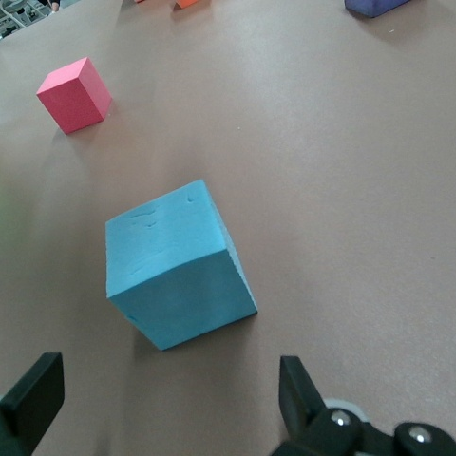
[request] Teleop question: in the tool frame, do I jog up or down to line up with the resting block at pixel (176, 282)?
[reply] Up.
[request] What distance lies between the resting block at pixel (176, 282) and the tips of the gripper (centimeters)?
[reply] 3.7 centimetres.
